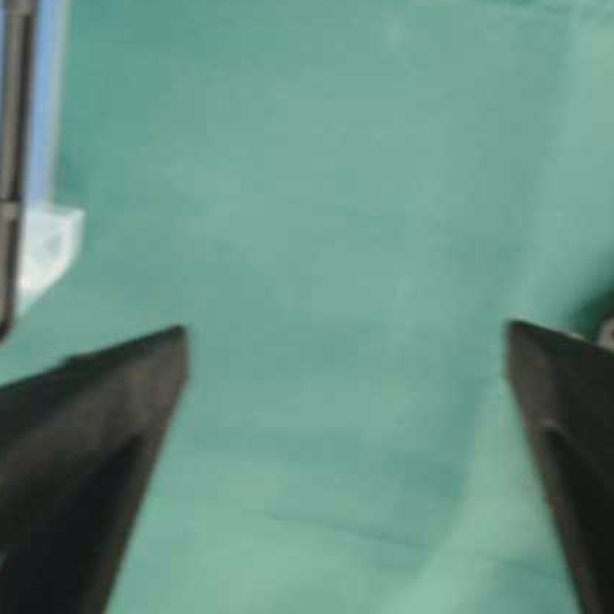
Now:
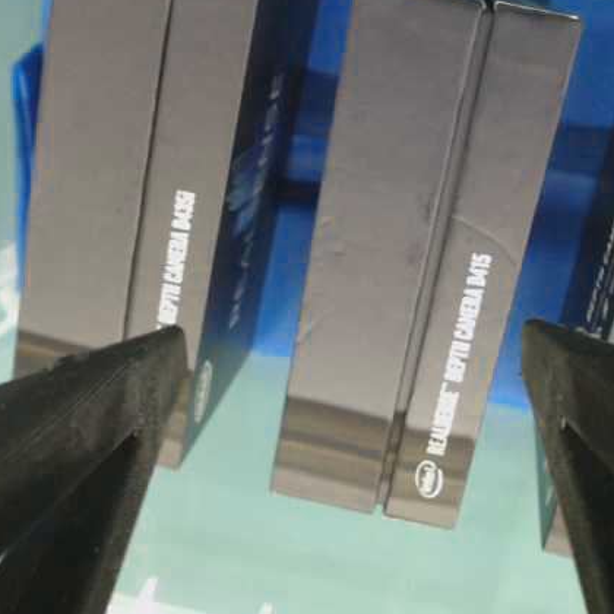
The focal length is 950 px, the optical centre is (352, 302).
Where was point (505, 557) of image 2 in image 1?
out of view
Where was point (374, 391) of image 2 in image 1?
out of view
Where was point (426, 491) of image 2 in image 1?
out of view
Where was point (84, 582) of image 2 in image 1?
on the gripper
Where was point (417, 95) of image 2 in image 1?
out of view
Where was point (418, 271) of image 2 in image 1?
out of view
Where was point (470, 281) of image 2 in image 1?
out of view
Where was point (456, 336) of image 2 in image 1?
out of view
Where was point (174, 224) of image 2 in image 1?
out of view
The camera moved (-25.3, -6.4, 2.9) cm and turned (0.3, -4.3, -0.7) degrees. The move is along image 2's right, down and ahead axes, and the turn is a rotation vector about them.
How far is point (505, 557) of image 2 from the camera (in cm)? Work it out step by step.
Match in image 1: out of view, so can't triangulate
Estimated depth: about 39.9 cm
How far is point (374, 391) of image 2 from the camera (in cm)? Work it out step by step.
Match in image 1: out of view, so can't triangulate
Estimated depth: about 26.2 cm
